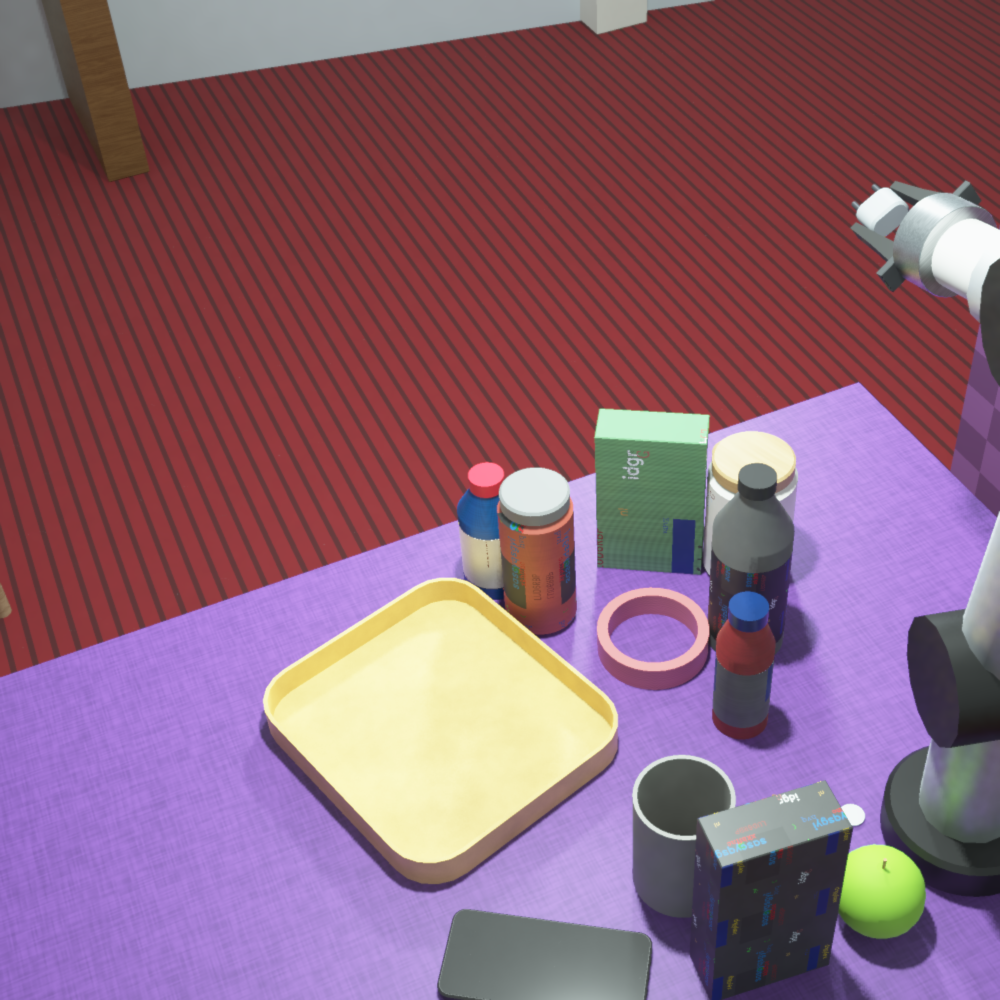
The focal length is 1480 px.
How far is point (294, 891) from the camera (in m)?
1.111
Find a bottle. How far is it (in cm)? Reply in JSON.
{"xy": [482, 530], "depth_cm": 125.8}
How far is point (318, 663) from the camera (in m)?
1.255
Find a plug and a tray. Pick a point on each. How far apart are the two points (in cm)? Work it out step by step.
Plug: at (881, 211), depth ≈ 107.7 cm
Tray: at (441, 727), depth ≈ 121.2 cm
Offset in the image plane ≈ 51.2 cm
Depth offset = 121.2 - 107.7 = 13.5 cm
Distance = sqrt(offset in the image plane^2 + depth offset^2) = sqrt(51.2^2 + 13.5^2) = 52.9 cm
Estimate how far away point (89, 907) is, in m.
1.111
